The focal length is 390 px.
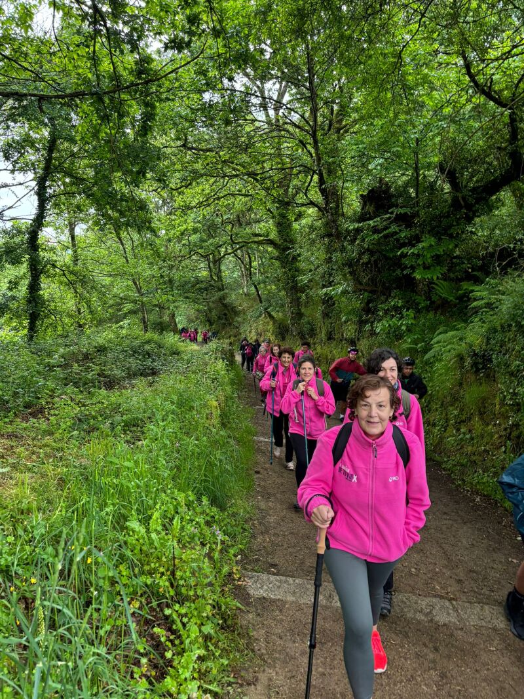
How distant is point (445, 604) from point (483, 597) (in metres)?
0.48

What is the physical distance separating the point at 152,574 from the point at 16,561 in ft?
3.00

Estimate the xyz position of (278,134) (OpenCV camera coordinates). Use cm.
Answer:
(55, -708, 1298)

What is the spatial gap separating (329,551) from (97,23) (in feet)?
19.0

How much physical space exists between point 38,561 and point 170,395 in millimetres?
5022

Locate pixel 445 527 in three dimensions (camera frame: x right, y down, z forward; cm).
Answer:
(250, 241, 536)

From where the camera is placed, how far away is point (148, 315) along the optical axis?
107ft

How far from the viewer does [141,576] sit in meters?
2.75

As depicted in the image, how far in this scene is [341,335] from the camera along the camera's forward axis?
47.7ft

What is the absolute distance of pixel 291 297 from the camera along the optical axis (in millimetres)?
17766

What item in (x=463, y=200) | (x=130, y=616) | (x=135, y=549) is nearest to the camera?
(x=130, y=616)

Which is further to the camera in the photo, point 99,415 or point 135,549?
point 99,415

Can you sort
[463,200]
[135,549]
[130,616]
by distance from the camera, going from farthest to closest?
[463,200] → [135,549] → [130,616]

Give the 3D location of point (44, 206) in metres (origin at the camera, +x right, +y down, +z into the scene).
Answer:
(-7.10, -4.69, 12.89)

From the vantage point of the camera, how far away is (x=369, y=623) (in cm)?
227

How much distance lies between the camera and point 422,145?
30.2ft

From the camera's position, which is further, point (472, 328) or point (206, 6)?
point (472, 328)

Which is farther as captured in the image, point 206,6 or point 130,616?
point 206,6

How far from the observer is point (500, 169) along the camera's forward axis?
8.75 m

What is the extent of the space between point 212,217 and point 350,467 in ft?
67.2

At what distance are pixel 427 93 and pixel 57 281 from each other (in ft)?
43.1

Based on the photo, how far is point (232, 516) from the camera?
4797mm

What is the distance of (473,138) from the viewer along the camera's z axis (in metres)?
8.78
